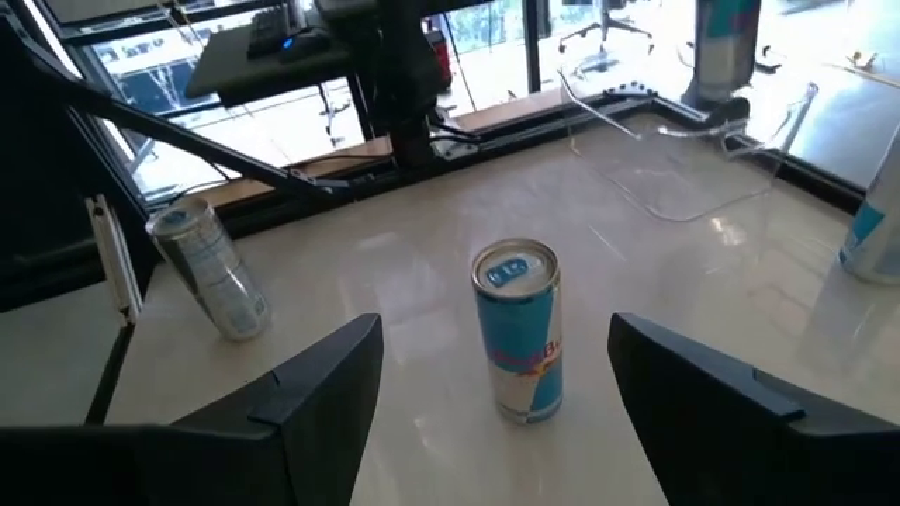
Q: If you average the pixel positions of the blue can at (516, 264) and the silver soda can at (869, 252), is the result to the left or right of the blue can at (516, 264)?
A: Right.
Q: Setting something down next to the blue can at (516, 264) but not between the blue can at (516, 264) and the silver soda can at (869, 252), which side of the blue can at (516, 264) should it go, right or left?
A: Left.
